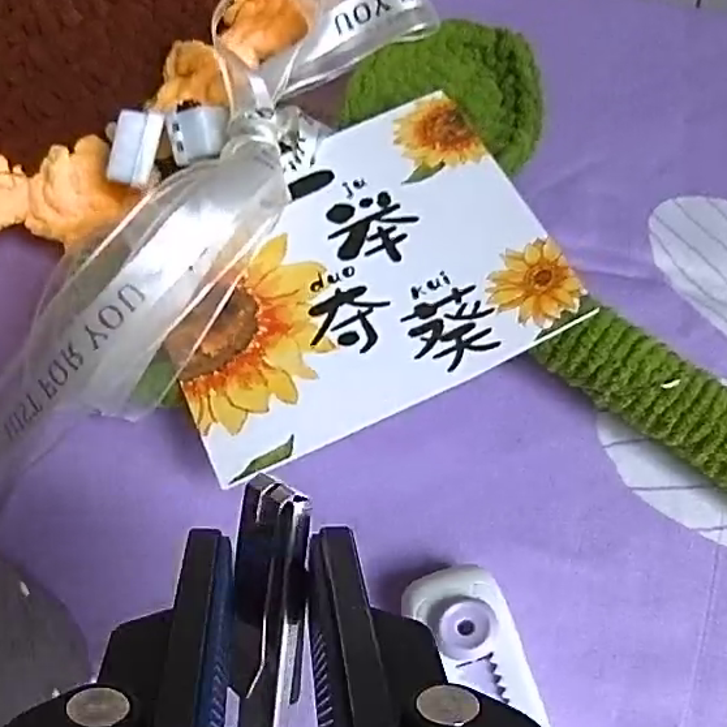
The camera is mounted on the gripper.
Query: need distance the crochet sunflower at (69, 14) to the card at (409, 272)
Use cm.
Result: 15cm
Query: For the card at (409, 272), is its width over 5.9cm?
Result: yes
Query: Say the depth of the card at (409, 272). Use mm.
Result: 218mm
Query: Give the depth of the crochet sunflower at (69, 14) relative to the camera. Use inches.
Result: 10in
